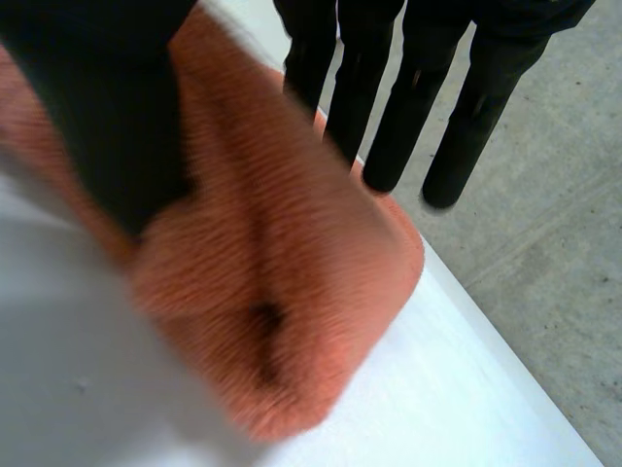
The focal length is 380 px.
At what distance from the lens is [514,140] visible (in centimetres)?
59.6

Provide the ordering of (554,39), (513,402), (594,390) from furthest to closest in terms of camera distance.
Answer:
(554,39)
(594,390)
(513,402)

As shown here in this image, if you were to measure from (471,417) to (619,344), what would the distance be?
0.375m

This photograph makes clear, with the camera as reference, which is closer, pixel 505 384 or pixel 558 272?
pixel 505 384

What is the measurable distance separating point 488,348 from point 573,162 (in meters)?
0.315

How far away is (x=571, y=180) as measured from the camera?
1.777 ft

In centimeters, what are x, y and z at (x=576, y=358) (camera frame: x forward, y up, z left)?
(50.2, -17.0, -35.6)

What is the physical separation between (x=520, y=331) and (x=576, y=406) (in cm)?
10.8

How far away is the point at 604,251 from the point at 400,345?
0.433 meters

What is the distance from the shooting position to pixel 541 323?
532 mm

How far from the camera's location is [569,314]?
0.516 meters

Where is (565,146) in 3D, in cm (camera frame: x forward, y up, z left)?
(55.4, 12.2, -37.6)

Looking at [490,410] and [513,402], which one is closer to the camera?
[490,410]

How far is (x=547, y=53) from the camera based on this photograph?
590 mm

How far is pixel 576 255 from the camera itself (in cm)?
52.3

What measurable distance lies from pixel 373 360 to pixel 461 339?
188 mm

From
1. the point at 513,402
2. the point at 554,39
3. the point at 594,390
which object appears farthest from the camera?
the point at 554,39

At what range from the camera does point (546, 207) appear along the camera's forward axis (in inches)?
21.82

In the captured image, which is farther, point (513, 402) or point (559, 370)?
point (559, 370)

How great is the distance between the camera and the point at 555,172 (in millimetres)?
555

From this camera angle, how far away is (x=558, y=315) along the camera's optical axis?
20.55 inches

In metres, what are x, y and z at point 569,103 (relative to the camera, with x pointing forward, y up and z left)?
(0.560, 0.187, -0.386)

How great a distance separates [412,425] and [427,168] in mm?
548
